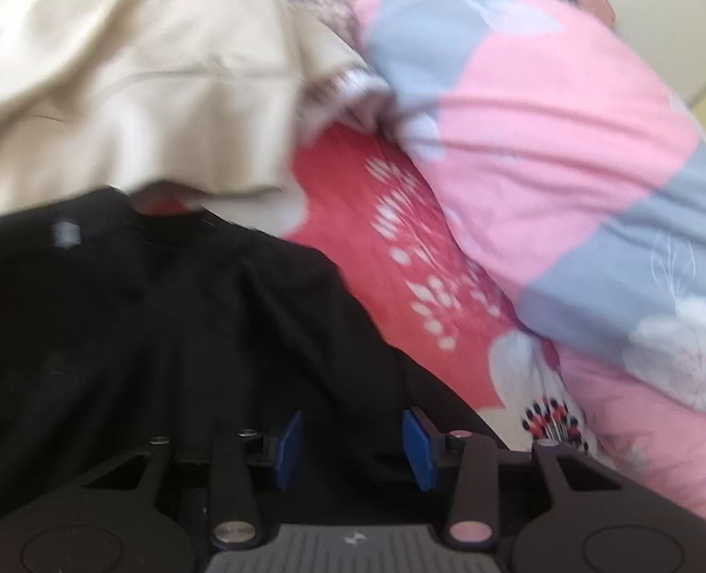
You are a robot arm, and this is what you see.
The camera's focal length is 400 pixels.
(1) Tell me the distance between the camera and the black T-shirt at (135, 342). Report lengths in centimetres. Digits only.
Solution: 15.4
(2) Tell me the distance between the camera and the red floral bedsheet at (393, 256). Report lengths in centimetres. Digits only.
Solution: 29.3
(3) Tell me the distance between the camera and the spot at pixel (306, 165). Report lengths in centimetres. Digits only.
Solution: 30.1
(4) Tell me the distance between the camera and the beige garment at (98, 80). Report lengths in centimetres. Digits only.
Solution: 19.6
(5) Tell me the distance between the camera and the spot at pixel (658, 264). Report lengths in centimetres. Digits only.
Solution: 20.4
